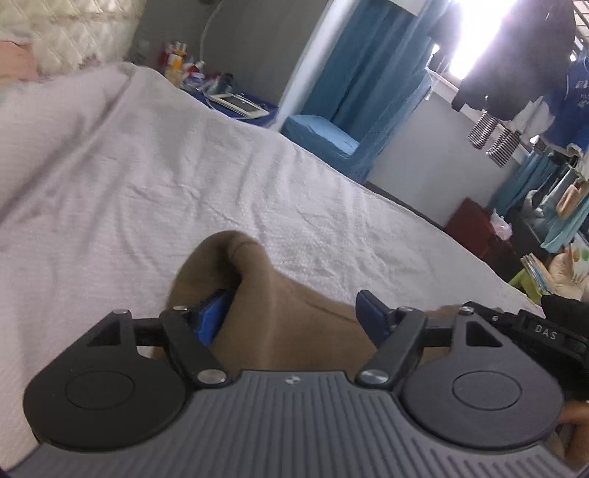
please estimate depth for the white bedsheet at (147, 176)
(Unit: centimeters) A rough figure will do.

about 26 cm

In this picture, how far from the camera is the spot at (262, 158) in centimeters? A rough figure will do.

about 36 cm

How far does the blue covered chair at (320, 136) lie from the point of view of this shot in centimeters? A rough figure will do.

about 139 cm

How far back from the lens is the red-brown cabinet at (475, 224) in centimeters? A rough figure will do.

about 191 cm

